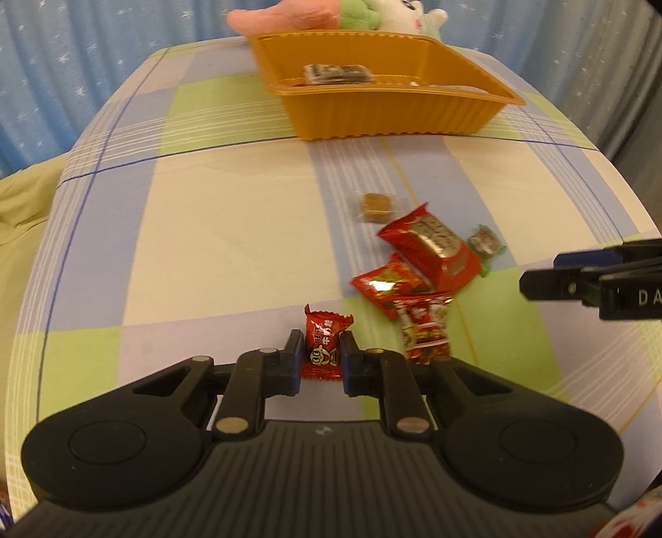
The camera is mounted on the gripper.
How far away does the surface at (x=259, y=98) sit from the point where this was shot, in millimeters? 324
How far from the camera would you say the surface at (x=466, y=72) is, in millimeters? 310
depth from camera for the surface at (x=488, y=378)
Use millimeters. 77
Guess how far the surface at (x=495, y=102) is from the lens. Use millimeters. 254
Which one is less deep in the scene, the surface at (x=134, y=356) or the surface at (x=201, y=166)? surface at (x=134, y=356)
